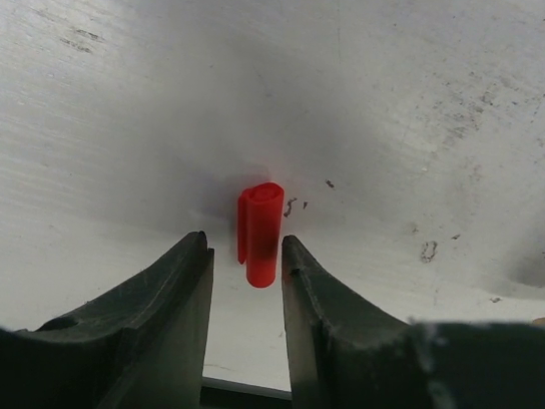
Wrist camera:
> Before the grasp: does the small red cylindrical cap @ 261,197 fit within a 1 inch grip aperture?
Yes
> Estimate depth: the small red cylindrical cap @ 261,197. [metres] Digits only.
0.139
